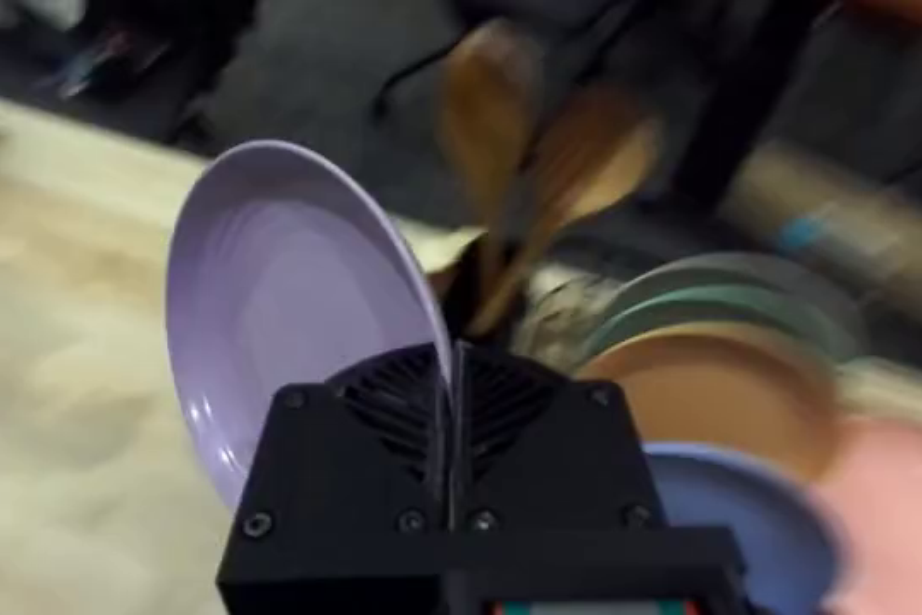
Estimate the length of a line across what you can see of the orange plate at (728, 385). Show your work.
True span ≈ 15.0 cm
Edges: (597, 357), (836, 417)
Span in pixels = √((836 - 597)² + (417 - 357)²) = 246 px
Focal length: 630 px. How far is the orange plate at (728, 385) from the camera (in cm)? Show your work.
Distance = focal length × true span / span in pixels = 630 × 15.0 / 246 = 38.4 cm
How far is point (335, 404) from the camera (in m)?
0.155
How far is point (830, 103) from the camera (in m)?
2.182
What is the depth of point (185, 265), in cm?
24.1
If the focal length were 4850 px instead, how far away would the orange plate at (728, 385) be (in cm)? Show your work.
Distance = focal length × true span / span in pixels = 4850 × 15.0 / 246 = 295.7 cm
